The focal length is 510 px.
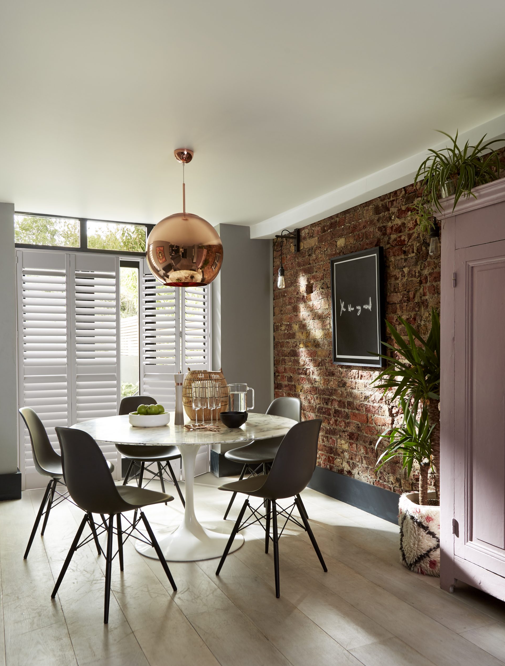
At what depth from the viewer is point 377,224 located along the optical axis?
12.4ft

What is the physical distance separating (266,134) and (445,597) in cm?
260

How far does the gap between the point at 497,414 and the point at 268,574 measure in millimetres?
1482

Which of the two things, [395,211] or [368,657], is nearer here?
[368,657]

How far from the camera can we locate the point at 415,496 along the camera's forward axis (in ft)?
10.1

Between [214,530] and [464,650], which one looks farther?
[214,530]

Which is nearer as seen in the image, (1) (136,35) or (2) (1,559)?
(1) (136,35)

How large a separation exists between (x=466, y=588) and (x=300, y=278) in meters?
2.83

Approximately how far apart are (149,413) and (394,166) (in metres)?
2.26

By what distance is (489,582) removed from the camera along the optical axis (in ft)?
7.78

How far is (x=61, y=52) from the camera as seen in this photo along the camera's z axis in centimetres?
207

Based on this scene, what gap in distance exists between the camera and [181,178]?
11.9 ft

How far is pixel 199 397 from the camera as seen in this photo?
10.5 ft

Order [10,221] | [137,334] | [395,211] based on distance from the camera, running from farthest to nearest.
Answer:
[137,334] > [10,221] > [395,211]

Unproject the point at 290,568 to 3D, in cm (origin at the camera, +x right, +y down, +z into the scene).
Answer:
(21, 133, 290)

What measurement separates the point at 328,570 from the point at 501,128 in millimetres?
2537

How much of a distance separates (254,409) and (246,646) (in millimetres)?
2961

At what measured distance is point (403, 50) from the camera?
2091 millimetres

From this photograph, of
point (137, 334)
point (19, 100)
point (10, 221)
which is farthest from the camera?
point (137, 334)

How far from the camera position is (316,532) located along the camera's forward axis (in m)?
3.44

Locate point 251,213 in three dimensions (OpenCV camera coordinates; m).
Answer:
(-0.01, -1.08, 4.65)

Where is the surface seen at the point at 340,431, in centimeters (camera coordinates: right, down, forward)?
(71, 80, 418)

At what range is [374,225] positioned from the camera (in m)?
3.80
